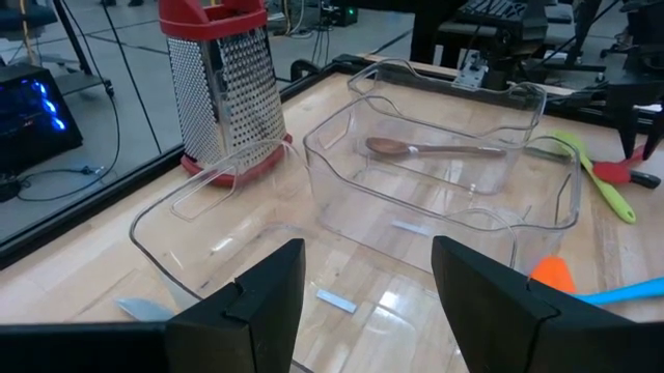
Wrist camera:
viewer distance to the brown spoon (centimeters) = 54
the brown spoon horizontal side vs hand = right
